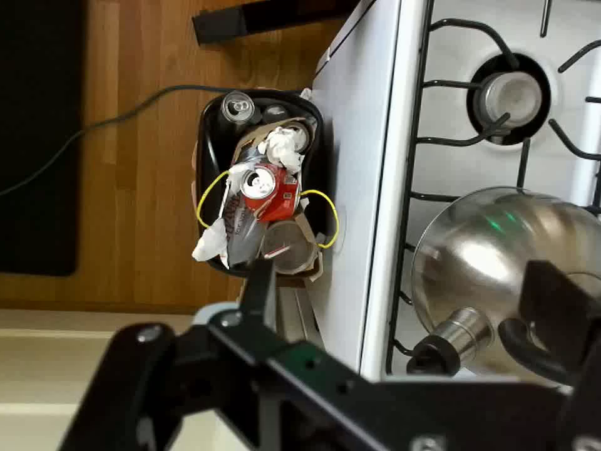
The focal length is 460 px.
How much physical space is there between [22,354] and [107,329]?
21.7 cm

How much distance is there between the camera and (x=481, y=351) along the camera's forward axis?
386mm

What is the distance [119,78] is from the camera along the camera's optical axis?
4.217 feet

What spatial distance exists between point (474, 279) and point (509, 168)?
187 mm

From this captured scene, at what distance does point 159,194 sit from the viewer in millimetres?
1350

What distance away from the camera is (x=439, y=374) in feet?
1.09

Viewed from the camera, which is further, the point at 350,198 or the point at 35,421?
the point at 35,421

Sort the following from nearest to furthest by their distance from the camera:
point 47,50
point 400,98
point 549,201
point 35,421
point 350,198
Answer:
point 549,201, point 400,98, point 350,198, point 35,421, point 47,50

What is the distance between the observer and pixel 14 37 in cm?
121.5

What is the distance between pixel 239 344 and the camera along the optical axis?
10.5 cm

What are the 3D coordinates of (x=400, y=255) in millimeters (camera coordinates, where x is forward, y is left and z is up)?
(512, -113, -34)

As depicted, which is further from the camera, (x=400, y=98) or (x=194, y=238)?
(x=194, y=238)

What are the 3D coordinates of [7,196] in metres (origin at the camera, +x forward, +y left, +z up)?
(1.288, 0.810, 0.081)

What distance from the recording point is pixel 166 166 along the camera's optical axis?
4.387 ft

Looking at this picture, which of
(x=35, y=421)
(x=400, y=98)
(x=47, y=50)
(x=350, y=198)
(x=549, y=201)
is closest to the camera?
(x=549, y=201)

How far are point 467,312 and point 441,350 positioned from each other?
6.3 centimetres

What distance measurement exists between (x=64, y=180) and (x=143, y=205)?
0.21m

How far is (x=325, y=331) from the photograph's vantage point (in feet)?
2.52

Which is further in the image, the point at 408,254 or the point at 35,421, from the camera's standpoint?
the point at 35,421

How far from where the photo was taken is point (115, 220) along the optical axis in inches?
53.28

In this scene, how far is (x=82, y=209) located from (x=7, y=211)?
0.628 ft

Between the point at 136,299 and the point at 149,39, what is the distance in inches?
29.56

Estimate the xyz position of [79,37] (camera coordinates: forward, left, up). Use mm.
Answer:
(1231, 583, 497)
